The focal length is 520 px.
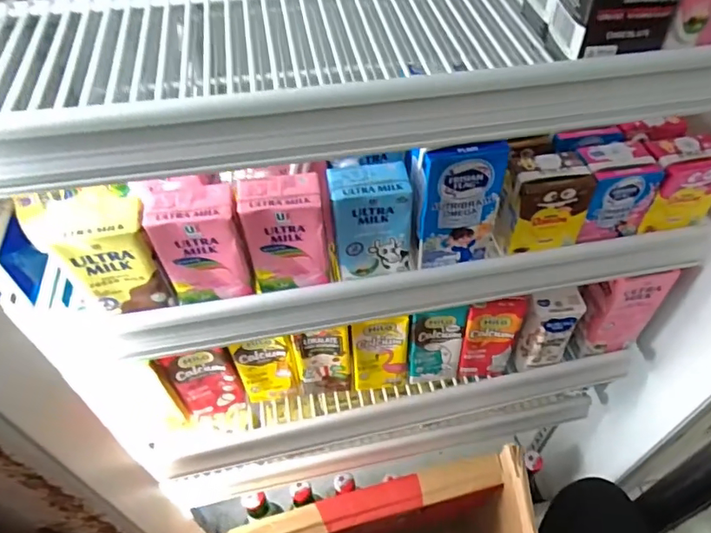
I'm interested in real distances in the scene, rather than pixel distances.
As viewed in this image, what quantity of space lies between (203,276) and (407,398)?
261 mm

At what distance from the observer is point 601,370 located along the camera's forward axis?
1.779 feet

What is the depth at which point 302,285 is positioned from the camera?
0.361 m

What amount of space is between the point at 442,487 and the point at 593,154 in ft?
1.124

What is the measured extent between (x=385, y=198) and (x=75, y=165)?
0.168 m

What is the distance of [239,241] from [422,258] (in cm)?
12.4

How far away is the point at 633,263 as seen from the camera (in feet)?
1.370

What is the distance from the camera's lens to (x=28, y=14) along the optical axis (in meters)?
0.341

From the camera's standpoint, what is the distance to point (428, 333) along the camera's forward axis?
465 mm

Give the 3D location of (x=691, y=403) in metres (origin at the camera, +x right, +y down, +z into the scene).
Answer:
(0.324, 0.132, 0.479)

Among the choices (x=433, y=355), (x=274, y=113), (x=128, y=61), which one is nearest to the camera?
(x=128, y=61)

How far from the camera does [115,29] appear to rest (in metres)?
0.326

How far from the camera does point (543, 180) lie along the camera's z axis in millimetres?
340

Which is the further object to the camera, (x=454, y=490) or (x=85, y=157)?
(x=454, y=490)

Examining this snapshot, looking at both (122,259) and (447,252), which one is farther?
(447,252)

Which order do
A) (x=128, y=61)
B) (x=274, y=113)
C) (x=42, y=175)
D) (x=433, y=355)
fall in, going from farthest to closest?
1. (x=433, y=355)
2. (x=274, y=113)
3. (x=128, y=61)
4. (x=42, y=175)

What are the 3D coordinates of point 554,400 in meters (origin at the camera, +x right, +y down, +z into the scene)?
(0.250, 0.169, 0.636)

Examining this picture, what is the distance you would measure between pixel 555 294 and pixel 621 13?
0.866ft

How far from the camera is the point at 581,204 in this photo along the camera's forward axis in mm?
350

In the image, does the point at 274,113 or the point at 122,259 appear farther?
the point at 274,113

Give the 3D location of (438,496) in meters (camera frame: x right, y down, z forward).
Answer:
(0.082, 0.225, 0.503)

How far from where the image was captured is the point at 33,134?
0.840 ft

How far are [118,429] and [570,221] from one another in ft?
1.744
